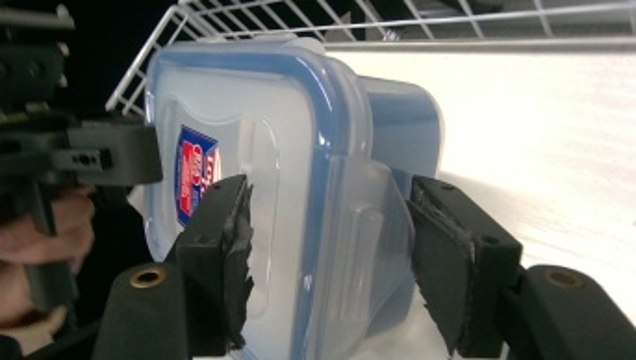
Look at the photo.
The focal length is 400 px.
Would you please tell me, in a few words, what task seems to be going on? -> Gripping a plastic storage container
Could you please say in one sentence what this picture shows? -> A black two-fingered gripper is closing around a plastic container with a blue-rimmed lid, beside a white wire rack and a bright white surface, with a hand partly visible at the left.
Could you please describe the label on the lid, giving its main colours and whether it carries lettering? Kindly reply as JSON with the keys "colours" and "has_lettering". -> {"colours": ["blue", "red", "white"], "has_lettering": true}
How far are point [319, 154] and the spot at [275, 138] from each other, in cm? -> 1.7
